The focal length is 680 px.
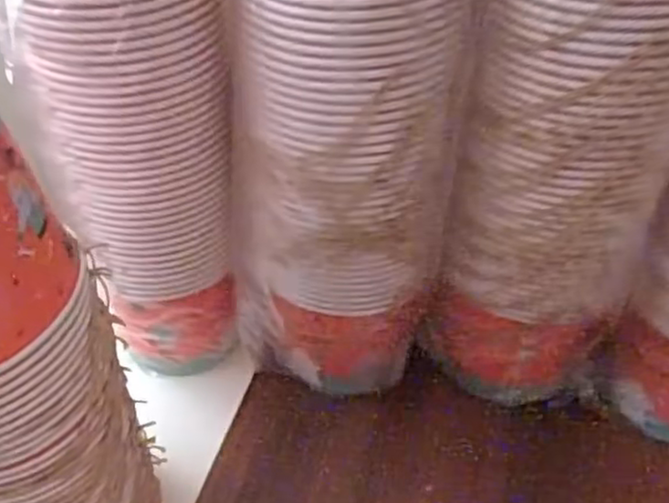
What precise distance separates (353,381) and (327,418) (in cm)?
4.7

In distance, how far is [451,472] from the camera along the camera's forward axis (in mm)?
634

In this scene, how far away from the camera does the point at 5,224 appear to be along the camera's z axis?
33.9cm

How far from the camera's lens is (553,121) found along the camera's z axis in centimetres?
48.4

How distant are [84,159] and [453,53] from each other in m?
0.29

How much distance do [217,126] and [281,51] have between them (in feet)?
0.38

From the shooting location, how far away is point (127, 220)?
22.26 inches

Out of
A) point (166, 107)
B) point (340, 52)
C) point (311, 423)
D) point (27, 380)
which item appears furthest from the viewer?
point (311, 423)

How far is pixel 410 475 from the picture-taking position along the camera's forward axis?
62.9cm

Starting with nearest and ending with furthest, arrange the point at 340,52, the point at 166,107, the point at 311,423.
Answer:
the point at 340,52 → the point at 166,107 → the point at 311,423

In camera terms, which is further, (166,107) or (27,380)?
(166,107)

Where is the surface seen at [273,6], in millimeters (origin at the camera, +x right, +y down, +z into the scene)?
(-42, -154, 453)

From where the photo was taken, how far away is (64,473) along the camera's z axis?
428 millimetres

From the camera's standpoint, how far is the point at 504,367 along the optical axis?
68.3 cm

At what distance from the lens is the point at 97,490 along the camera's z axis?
0.47m

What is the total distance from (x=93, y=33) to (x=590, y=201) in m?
0.36

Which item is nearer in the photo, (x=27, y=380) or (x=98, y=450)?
(x=27, y=380)

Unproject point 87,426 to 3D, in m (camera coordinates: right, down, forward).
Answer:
(-0.165, 0.117, 0.429)

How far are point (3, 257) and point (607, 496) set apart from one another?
0.55 metres

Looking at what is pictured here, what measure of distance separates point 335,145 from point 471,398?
0.33 metres

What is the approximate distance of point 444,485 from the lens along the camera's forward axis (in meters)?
0.62

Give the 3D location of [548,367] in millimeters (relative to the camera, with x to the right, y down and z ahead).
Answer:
(200, 113, 675)

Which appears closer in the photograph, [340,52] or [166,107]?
[340,52]
